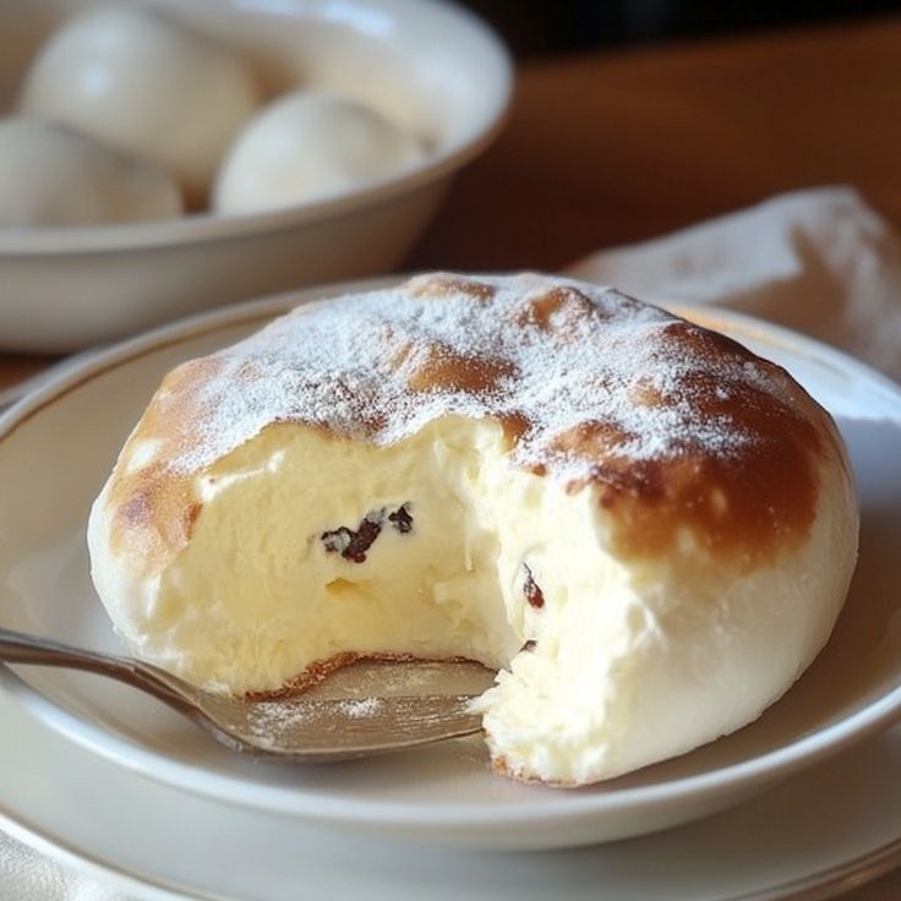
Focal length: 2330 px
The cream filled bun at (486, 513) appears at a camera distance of 363 mm.
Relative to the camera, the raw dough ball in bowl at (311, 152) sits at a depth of 504 mm.
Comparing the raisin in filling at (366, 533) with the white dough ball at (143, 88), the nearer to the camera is the raisin in filling.
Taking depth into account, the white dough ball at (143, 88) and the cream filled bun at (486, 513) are 210 mm apart.
